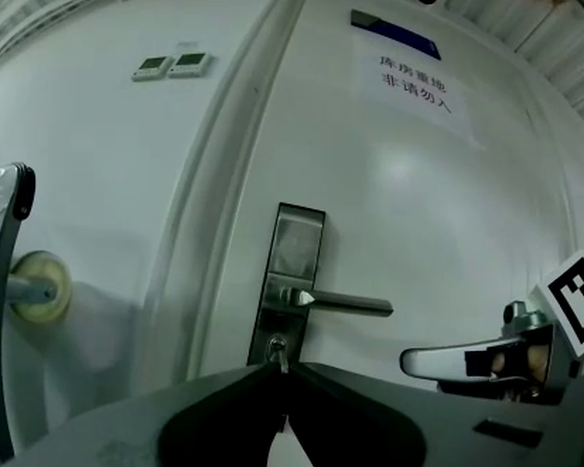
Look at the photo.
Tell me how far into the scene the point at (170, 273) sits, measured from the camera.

27.7 cm

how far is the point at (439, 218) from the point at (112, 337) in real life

58.7 cm

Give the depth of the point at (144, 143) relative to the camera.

34.9 cm

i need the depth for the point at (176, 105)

37.5 cm

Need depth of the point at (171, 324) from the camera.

25.8 cm

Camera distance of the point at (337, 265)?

29.7 cm

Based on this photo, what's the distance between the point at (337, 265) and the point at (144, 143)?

41.3 cm

